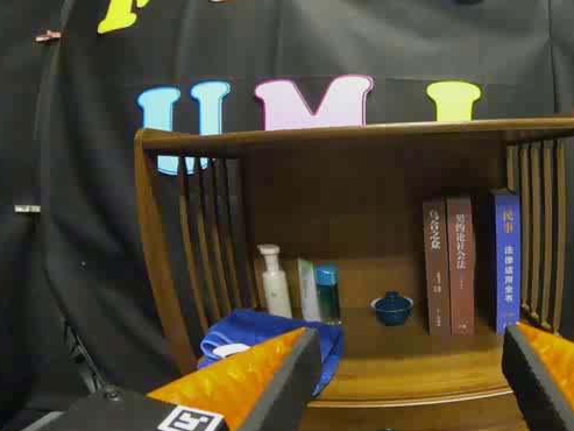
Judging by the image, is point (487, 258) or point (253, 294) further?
point (253, 294)

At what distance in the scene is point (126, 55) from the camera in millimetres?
1149

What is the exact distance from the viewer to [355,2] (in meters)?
1.03

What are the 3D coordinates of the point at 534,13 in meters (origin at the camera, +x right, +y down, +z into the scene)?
(0.799, -0.802, 0.923)

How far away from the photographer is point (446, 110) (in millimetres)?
1041

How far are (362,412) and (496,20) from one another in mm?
1295

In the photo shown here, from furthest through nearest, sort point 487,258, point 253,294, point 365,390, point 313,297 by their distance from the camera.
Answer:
point 253,294 > point 313,297 > point 487,258 > point 365,390

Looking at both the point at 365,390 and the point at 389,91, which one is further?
the point at 389,91

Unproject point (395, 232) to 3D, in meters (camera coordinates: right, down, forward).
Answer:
(0.207, 0.039, 0.715)

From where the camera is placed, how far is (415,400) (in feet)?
1.35

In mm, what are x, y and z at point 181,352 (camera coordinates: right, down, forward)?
(-156, 208, 475)

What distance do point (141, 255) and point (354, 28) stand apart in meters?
1.08

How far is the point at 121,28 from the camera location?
1145 mm

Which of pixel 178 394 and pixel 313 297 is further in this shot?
pixel 313 297

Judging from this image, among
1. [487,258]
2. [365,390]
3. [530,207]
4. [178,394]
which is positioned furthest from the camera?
[487,258]

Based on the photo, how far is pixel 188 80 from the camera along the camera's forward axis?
113.4 cm

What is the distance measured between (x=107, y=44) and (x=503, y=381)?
153.0 cm

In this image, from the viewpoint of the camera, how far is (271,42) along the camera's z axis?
3.586 feet

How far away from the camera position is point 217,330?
0.53 meters

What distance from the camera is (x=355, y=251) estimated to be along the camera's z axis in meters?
0.74

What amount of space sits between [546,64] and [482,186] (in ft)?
2.43

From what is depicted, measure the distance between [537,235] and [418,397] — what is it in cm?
34.6

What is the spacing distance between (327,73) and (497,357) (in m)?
0.98
